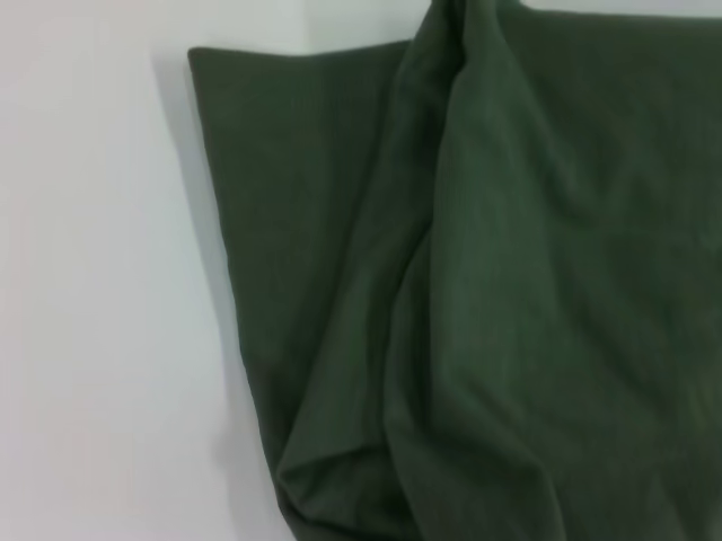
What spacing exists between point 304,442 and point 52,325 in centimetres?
8.8

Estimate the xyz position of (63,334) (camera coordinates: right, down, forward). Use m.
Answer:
(-0.092, 0.019, 0.219)

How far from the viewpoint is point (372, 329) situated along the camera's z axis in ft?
0.712

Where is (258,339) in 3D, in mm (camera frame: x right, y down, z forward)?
(-30, 21, 221)

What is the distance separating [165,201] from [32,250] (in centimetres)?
4.5

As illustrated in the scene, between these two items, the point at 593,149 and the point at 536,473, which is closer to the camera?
the point at 536,473

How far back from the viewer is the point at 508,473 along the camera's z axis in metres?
0.206

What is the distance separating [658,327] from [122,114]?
195 mm

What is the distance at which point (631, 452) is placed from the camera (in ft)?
0.715

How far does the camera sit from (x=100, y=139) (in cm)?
23.6

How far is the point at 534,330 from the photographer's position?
224 mm

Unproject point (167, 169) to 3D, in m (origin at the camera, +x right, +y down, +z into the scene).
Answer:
(-0.064, -0.036, 0.237)

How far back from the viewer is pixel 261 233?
0.231 meters

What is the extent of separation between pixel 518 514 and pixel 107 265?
150 millimetres

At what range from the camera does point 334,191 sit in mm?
235

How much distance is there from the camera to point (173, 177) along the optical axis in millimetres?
237

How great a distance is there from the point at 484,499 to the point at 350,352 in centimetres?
5.9

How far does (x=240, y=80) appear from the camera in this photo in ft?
0.783

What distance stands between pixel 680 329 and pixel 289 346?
0.427 ft
